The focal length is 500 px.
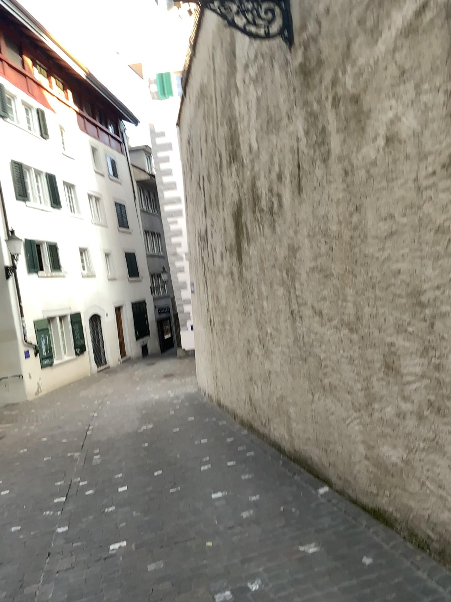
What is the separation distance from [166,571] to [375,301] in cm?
200

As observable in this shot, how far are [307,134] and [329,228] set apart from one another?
0.76m

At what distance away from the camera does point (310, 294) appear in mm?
3889

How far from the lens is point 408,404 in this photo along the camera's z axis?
2.58m

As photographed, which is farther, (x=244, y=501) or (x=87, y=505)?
(x=87, y=505)

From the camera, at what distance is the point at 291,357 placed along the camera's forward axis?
14.9 feet

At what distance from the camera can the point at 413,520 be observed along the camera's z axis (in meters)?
2.63

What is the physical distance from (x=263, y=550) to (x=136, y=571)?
2.60ft

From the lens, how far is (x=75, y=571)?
322 centimetres

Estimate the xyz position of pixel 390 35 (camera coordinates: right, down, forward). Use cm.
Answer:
(79, -123, 237)

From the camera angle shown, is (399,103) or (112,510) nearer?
(399,103)

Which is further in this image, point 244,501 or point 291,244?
point 291,244

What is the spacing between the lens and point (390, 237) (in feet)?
8.33

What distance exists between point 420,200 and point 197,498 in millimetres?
3046

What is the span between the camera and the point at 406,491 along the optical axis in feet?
8.82

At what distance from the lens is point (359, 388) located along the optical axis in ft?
10.4

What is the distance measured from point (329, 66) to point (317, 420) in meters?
2.62

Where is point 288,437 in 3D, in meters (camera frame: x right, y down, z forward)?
(0.62, 1.38, 4.80)

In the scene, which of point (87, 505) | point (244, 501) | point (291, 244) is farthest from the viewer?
point (87, 505)

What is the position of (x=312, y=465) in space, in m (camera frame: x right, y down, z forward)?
(0.75, 1.45, 4.22)

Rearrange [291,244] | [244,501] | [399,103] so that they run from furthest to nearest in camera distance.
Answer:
[291,244]
[244,501]
[399,103]

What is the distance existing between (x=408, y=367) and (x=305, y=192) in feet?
5.52

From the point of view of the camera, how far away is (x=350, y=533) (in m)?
2.98
